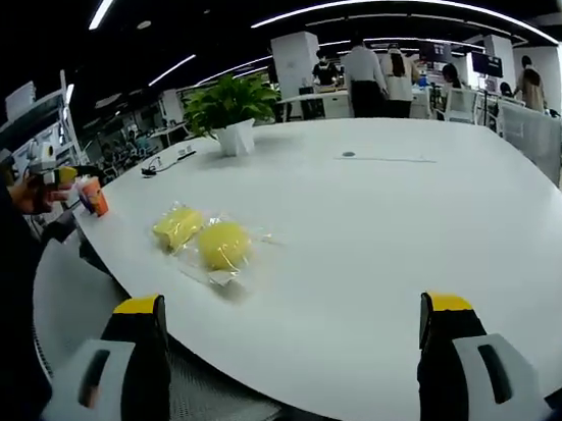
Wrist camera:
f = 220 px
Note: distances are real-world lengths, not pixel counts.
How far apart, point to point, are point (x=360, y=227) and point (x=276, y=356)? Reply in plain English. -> Taking depth into account, point (x=360, y=227) and point (x=276, y=356) are 230 millimetres apart.
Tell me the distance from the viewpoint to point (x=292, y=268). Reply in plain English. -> Along the camera's viewing axis, point (x=292, y=268) is 292 millimetres out.
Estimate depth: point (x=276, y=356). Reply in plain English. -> The camera sees point (x=276, y=356) at a depth of 189 millimetres.
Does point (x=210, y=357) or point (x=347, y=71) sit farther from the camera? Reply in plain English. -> Comparing how far point (x=210, y=357) and point (x=347, y=71) are from the camera, the farther is point (x=347, y=71).
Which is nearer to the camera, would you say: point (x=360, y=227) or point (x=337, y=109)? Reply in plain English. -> Of point (x=337, y=109) and point (x=360, y=227), the one nearer the lens is point (x=360, y=227).
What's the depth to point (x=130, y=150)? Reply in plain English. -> From the lens, point (x=130, y=150) is about 4648 millimetres away.
